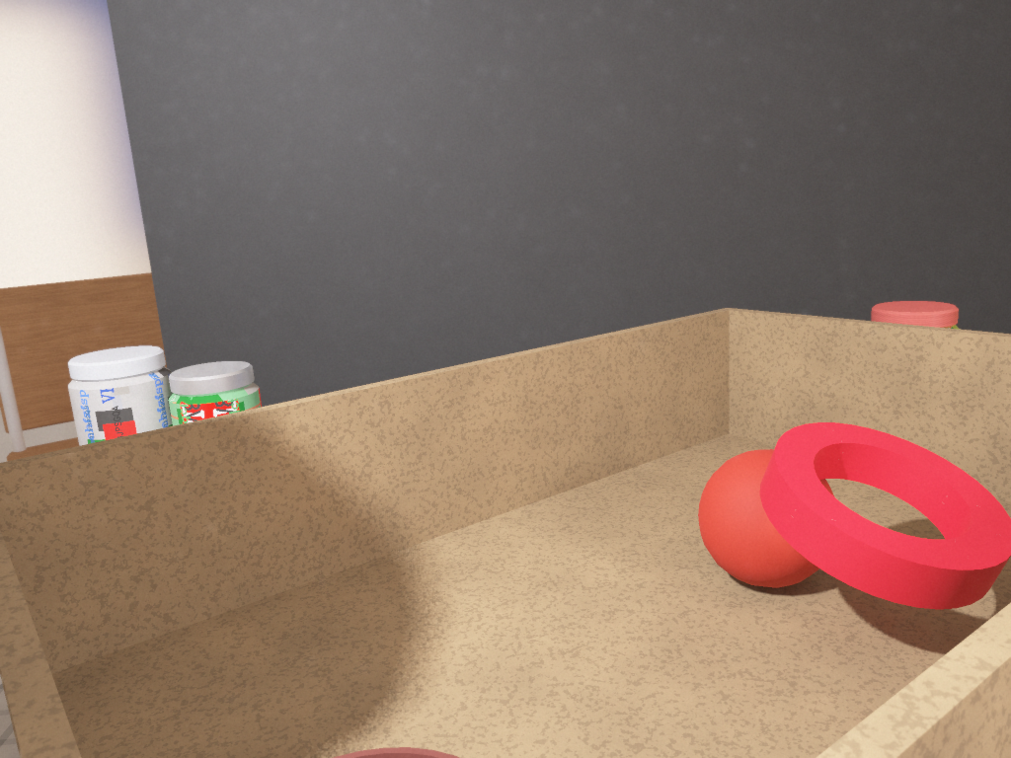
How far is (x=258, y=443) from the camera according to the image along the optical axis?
47.9cm

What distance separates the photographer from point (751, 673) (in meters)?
0.39

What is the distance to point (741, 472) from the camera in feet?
1.48

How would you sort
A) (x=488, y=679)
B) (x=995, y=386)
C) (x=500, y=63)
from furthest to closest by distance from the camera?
(x=500, y=63) → (x=995, y=386) → (x=488, y=679)

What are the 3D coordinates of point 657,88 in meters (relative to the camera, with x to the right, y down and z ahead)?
(0.167, -0.320, 0.883)

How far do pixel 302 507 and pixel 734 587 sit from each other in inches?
10.49

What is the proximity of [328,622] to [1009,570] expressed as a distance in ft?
1.31

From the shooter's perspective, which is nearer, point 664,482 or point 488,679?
point 488,679

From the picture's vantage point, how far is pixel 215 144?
86.7cm

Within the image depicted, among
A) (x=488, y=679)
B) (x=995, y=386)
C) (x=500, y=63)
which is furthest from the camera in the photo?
(x=500, y=63)

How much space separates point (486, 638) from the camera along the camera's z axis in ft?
1.43

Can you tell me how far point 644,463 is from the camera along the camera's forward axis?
688 mm

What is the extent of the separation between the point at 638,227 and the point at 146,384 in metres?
0.55

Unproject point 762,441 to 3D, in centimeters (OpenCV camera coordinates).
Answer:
(23.2, 5.7, 72.5)

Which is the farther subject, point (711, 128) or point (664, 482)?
point (711, 128)

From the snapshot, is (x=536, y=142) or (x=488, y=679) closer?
(x=488, y=679)

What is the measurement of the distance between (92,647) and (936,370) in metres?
0.58

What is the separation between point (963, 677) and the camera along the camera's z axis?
189mm

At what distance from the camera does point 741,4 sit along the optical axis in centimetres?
86.9

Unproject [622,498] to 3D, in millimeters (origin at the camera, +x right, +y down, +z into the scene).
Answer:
(90, 92, 615)

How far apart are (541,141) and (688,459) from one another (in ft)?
1.32

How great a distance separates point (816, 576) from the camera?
0.48 meters

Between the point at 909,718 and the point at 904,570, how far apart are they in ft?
0.64
